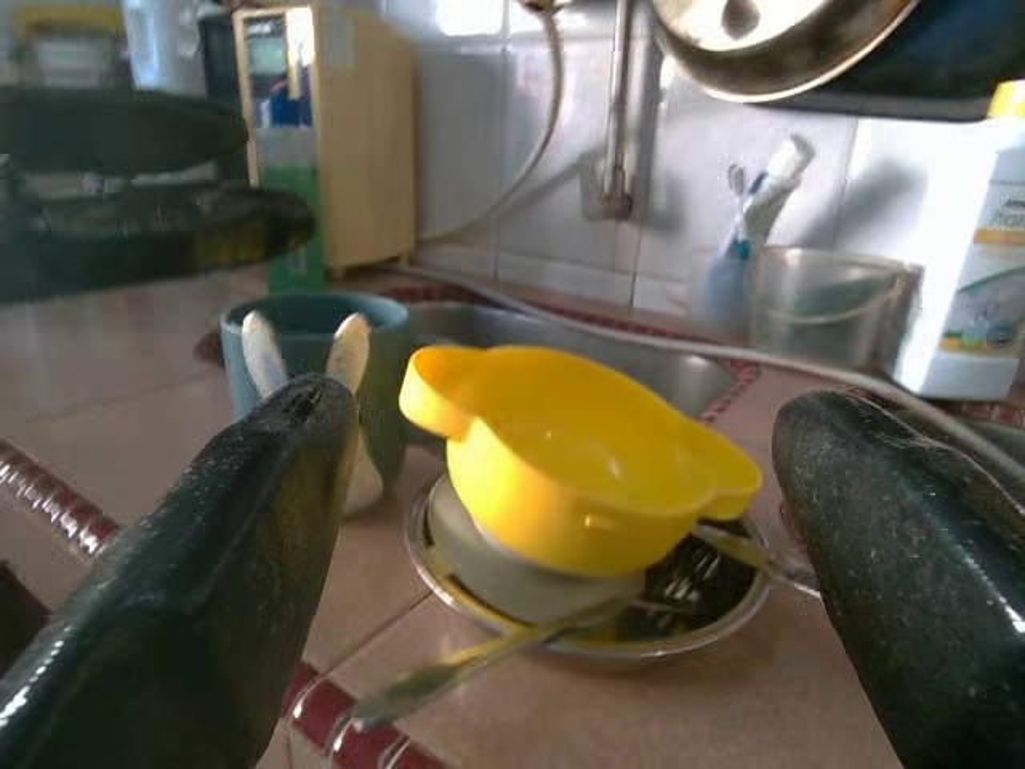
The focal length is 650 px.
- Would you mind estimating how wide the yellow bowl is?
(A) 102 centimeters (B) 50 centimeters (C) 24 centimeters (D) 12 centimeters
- D
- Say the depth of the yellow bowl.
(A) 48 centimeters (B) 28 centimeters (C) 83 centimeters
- B
